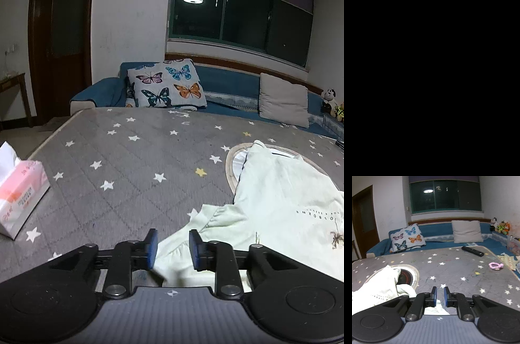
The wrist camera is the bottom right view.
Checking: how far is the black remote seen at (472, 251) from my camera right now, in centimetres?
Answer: Close to 57.6 centimetres.
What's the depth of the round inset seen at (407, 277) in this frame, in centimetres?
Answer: About 43.2 centimetres.
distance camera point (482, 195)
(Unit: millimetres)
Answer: Around 2125 millimetres.
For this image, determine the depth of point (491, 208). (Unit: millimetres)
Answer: Looks like 1870 millimetres.
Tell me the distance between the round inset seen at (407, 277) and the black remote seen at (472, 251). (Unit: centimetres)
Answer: I'd say 41.5 centimetres.
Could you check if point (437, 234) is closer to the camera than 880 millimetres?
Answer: Nope
